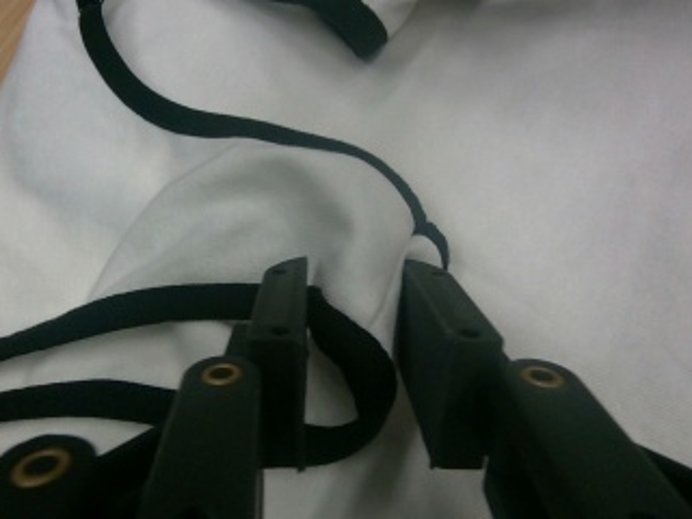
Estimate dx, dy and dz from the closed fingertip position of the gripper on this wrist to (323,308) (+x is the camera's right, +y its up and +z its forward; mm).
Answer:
(-5, -2, -22)

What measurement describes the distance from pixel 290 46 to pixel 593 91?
0.090 m

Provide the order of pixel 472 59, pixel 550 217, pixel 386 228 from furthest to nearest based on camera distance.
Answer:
1. pixel 472 59
2. pixel 550 217
3. pixel 386 228

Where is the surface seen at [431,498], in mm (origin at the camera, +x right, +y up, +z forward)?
(18, -51, 101)

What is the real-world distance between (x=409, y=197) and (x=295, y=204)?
0.111 feet

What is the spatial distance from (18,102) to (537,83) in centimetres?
17.4

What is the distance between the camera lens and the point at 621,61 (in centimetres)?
13.3

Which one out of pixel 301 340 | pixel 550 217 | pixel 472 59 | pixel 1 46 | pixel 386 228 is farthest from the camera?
pixel 1 46

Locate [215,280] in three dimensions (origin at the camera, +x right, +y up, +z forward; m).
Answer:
(-0.030, -0.005, 0.104)

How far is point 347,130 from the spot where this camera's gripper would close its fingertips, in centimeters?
5.0

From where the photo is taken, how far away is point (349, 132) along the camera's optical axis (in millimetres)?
136

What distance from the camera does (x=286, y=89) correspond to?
0.145 metres

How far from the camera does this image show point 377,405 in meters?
0.090

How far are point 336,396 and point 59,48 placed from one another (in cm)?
17.0

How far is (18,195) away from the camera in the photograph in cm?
14.3

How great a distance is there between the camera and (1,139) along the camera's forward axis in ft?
0.505

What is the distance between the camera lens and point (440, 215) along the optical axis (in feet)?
0.406

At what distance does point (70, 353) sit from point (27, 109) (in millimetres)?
104

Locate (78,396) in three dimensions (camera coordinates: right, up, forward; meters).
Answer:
(-0.059, -0.030, 0.099)

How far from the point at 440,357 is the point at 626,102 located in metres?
0.098

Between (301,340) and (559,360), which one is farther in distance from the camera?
(559,360)

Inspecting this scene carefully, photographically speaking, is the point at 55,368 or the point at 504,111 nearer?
the point at 55,368

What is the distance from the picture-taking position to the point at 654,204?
0.118 meters

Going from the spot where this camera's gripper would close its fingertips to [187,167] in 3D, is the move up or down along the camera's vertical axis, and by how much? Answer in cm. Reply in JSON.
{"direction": "up", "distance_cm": 3.6}

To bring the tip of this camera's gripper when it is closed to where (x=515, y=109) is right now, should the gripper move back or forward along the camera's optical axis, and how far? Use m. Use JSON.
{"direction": "forward", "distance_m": 0.018}

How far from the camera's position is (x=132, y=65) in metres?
0.159

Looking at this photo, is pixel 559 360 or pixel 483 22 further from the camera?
pixel 483 22
